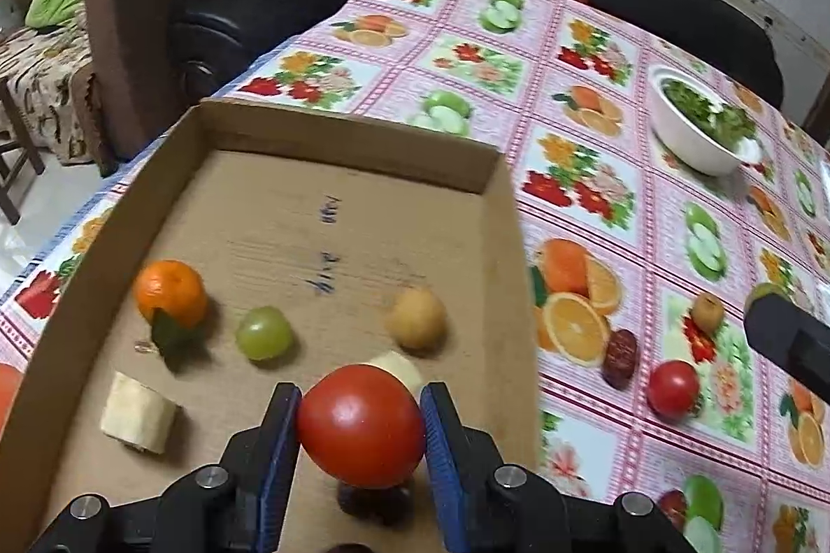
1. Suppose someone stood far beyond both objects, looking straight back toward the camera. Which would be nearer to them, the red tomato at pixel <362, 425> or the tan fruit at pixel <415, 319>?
the tan fruit
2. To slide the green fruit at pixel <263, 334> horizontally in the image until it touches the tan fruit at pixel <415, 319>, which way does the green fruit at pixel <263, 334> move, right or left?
right
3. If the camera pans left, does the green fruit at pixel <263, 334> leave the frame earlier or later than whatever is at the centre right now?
later
